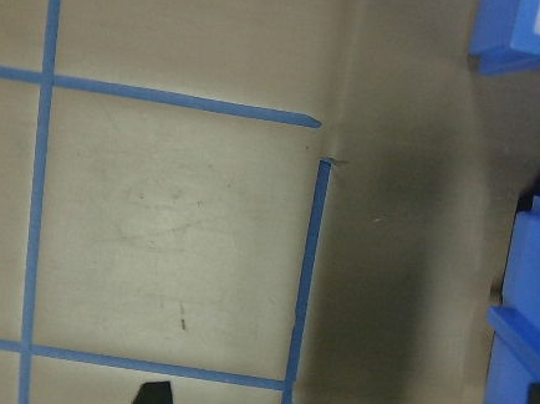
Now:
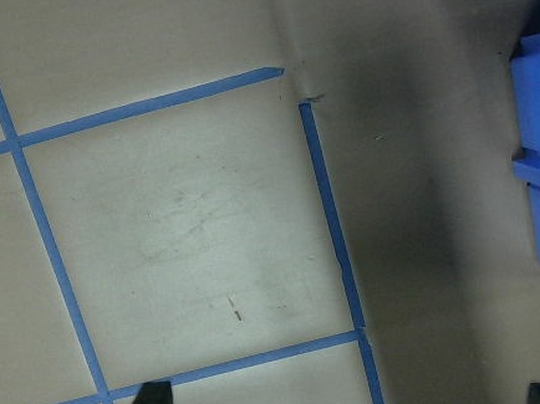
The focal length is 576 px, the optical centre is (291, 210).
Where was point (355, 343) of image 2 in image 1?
[279, 393]
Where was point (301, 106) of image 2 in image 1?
[322, 163]
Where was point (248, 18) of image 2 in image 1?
[310, 65]
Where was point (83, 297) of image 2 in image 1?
[47, 247]
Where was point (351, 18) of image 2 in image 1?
[400, 106]
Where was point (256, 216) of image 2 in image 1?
[239, 242]
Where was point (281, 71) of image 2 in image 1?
[318, 124]
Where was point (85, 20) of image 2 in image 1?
[164, 1]
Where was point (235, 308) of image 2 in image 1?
[183, 317]
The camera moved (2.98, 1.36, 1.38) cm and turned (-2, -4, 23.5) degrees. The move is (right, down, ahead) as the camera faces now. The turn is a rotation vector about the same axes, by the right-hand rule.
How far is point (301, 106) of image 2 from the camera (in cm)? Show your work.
Same point in image 1: (322, 163)
Lens distortion: small
Without the rotation = (322, 163) rotated by (2, 4, -23.5) degrees = (336, 126)
Parallax in x = 336 - 301 = 35 px
Pixels from centre = 336 - 291 = 45 px
Depth = (focal length * move right - pixels from centre * move ahead) / parallax = (576 * 2.98 - 45 * 1.38) / 35 = (1716.48 - 62.1) / 35 = 1654.38 / 35 = 47.3 cm
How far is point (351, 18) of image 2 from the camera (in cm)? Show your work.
Same point in image 1: (400, 106)
Lens distortion: small
Without the rotation = (400, 106) rotated by (2, 4, -23.5) degrees = (386, 40)
Parallax in x = 386 - 351 = 35 px
Pixels from centre = 386 - 291 = 95 px
Depth = (focal length * move right - pixels from centre * move ahead) / parallax = (576 * 2.98 - 95 * 1.38) / 35 = (1716.48 - 131.1) / 35 = 1585.38 / 35 = 45.3 cm
